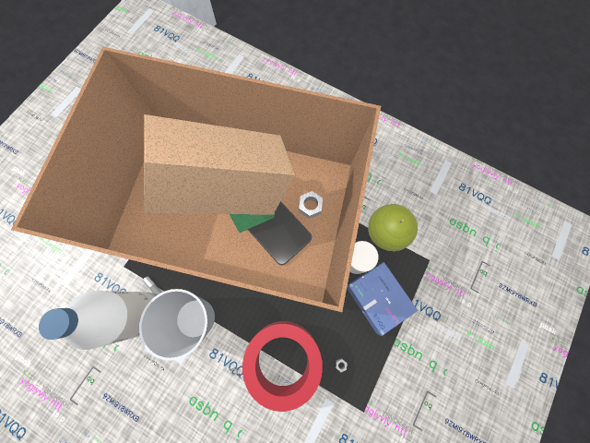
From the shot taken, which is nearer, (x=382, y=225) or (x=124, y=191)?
(x=382, y=225)

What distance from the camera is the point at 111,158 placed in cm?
44.4

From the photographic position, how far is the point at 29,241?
49.3 centimetres

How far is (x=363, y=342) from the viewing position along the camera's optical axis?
0.458 meters

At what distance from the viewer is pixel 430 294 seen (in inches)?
18.89

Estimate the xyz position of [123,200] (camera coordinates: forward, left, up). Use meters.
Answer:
(0.498, 0.296, 0.036)

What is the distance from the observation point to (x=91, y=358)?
0.449 meters

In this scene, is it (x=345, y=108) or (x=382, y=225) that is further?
(x=382, y=225)

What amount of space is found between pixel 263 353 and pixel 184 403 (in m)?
0.136

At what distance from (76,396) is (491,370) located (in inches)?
25.24

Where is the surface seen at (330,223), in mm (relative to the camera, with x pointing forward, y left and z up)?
(503, -62, -4)

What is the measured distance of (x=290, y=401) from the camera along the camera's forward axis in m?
0.393

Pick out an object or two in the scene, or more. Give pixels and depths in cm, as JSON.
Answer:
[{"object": "cylinder", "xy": [363, 257], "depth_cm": 44.3}, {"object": "nut", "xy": [314, 198], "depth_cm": 49.9}, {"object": "bottle", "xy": [97, 318], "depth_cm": 32.5}]

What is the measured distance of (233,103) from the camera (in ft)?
1.422

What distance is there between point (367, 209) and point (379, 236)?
0.267ft

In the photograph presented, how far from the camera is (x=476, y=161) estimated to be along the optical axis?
542mm

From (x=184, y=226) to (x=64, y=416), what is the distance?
12.88 inches
